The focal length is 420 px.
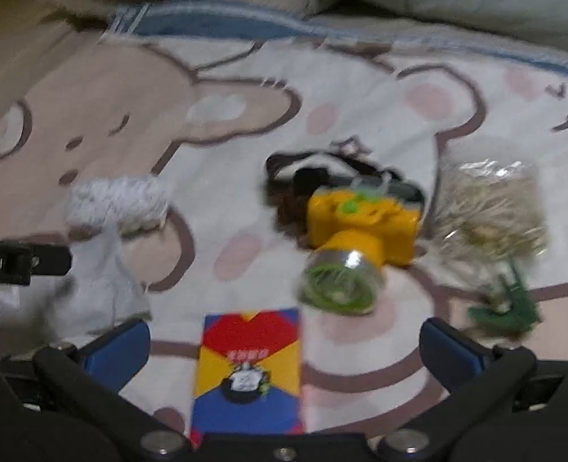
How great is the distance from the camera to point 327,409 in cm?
21.5

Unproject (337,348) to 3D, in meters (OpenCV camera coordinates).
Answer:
(0.031, 0.070, 0.240)

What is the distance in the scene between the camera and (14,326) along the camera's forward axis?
0.809 ft

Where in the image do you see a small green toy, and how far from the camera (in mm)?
(507, 306), 210 mm

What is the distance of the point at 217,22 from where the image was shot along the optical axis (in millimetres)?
511

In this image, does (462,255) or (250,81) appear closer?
(462,255)

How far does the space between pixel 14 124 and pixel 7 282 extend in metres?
0.337

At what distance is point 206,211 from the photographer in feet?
1.098

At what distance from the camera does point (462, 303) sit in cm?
24.6

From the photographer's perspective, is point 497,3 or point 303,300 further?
point 497,3

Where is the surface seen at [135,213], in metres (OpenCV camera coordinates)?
(-0.111, -0.013, 0.301)

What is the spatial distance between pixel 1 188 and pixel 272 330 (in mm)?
325

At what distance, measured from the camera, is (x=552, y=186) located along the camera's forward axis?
0.295m

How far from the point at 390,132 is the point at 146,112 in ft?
0.855

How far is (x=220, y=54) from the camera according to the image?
479mm

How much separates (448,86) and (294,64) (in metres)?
0.171

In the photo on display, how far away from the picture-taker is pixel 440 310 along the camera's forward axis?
246 mm

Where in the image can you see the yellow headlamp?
[361,228]

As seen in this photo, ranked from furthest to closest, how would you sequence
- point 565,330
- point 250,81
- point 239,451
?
1. point 250,81
2. point 565,330
3. point 239,451

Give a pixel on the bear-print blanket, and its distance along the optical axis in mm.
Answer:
(392, 93), 383 mm

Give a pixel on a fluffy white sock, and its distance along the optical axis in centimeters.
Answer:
(123, 197), 29.8 centimeters
